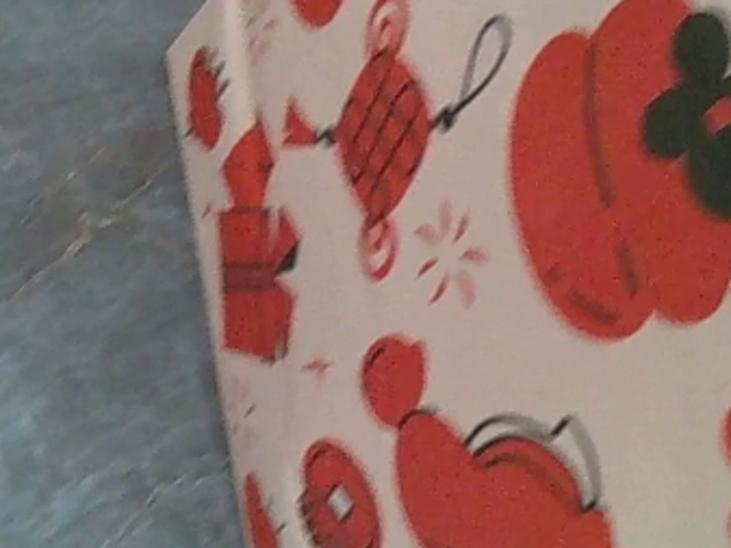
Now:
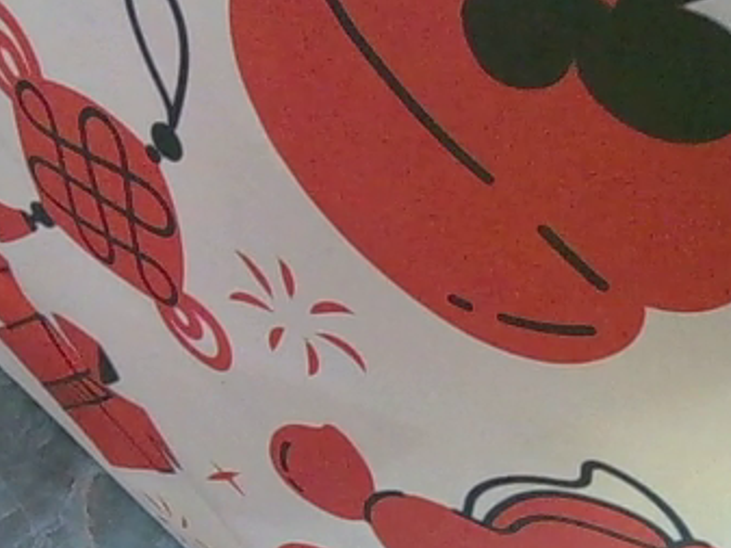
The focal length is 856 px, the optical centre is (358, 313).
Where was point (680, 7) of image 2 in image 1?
moved
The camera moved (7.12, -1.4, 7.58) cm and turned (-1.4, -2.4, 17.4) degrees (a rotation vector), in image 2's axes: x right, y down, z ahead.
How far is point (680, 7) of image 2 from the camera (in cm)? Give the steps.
Match in image 1: it moved, so can't triangulate
Estimated depth ≈ 7.4 cm
